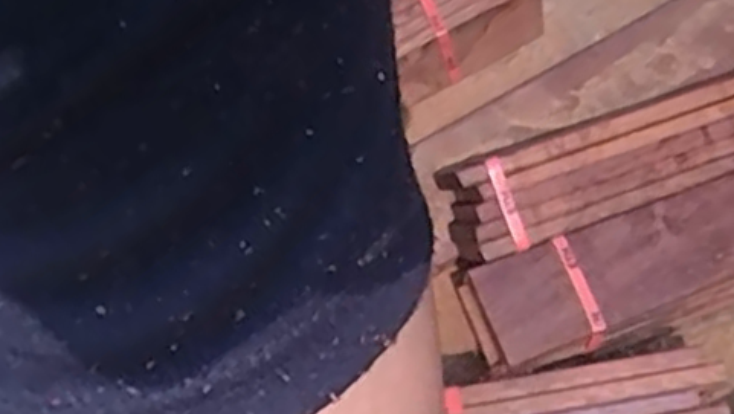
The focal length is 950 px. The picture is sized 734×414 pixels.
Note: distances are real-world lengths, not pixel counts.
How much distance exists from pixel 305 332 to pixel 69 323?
4.0cm

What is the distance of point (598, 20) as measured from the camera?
0.744 metres

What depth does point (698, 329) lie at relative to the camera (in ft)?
2.065

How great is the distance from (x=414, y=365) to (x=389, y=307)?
17 millimetres

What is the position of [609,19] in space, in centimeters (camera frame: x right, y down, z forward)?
(19.7, -15.2, 74.5)

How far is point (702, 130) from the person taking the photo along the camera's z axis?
0.612m

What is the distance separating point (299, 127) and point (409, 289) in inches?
2.05

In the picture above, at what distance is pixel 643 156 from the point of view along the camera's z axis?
60.3 centimetres

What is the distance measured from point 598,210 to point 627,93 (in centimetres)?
12.9

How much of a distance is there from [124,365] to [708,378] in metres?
0.460

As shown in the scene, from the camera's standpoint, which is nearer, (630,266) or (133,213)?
(133,213)

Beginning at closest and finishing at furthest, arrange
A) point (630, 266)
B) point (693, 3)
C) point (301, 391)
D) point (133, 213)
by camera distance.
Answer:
point (133, 213) < point (301, 391) < point (630, 266) < point (693, 3)

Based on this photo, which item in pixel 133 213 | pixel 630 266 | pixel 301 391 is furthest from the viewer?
pixel 630 266

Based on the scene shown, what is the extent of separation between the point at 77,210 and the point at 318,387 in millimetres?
56

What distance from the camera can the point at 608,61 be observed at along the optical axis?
0.698 m

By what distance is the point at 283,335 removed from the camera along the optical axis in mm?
177

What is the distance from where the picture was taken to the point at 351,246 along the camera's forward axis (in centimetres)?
18.1

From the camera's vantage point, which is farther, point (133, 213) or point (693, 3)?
point (693, 3)

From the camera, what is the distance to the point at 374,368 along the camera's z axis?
193mm

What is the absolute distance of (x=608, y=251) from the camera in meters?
0.589

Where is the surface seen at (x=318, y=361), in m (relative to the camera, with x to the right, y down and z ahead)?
(-0.009, 0.029, 0.183)

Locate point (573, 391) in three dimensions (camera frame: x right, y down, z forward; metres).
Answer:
(0.121, 0.109, 0.555)
